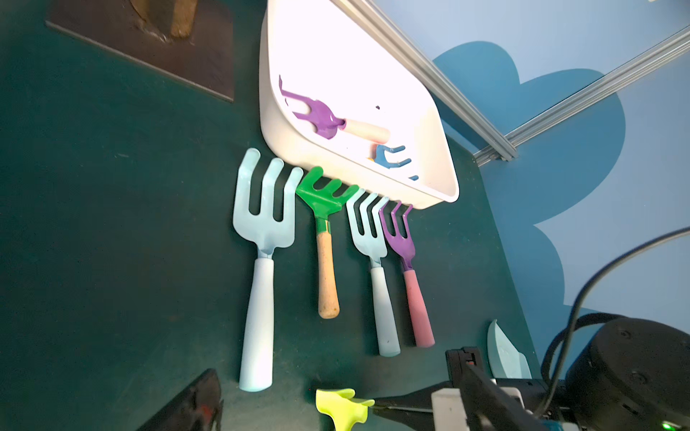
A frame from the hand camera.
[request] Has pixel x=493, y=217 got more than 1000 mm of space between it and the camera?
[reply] no
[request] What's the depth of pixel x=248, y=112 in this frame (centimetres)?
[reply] 28.4 cm
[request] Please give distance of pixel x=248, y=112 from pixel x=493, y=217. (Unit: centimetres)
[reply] 69.0 cm
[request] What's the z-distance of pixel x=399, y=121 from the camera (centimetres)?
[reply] 49.7 cm
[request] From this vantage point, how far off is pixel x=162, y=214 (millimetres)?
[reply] 201 mm
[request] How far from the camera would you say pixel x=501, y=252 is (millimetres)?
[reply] 648 mm
